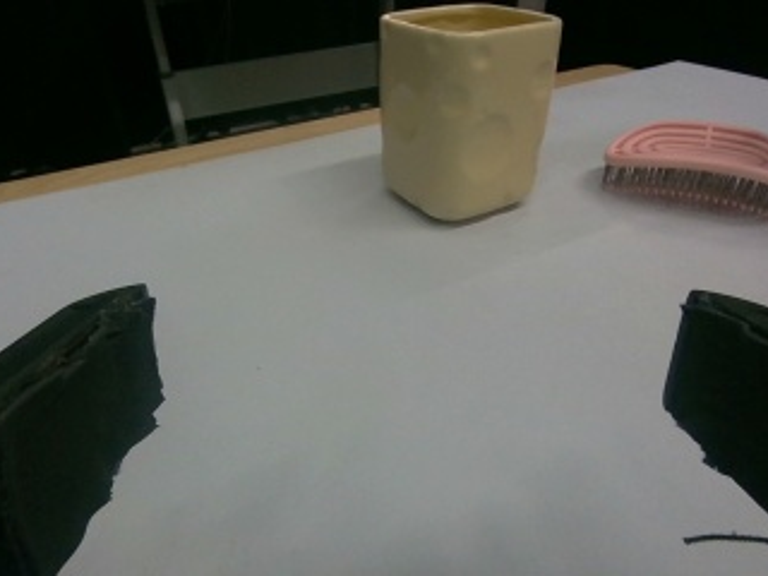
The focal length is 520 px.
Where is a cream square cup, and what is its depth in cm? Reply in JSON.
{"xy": [469, 54], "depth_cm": 26.2}
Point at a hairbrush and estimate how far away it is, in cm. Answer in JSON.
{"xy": [714, 166], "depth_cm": 32.4}
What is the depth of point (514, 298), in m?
0.265
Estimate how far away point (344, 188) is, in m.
0.373
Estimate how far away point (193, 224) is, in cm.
33.8
